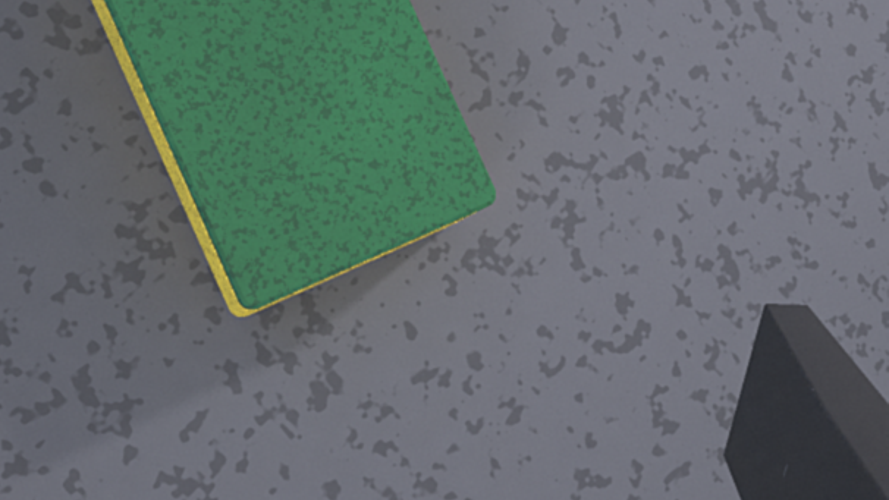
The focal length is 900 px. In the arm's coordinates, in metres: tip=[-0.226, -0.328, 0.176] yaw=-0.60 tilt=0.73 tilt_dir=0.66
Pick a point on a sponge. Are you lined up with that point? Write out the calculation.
Sponge: at (277, 76)
Spot straight below the gripper: (242, 369)
Error right in the image ≈ 0.001 m
Error up in the image ≈ 0.062 m
Image right, in the arm's axes = (cos(yaw), sin(yaw)) = (cos(-0.60), sin(-0.60)) = (0.825, -0.565)
Image up, in the arm's axes = (-sin(yaw), cos(yaw)) = (0.565, 0.825)
Move = error right × image right + error up × image up = 0.001 × (0.825, -0.565) + 0.062 × (0.565, 0.825) = (0.036, 0.051) m
New position = tip + move = (-0.226, -0.328) + (0.036, 0.051) = (-0.190, -0.277) m
Distance to move = √(0.036² + 0.051²) = 0.062 m
Lined up (within 0.02 m)? 0.062 ≥ 0.02, so no
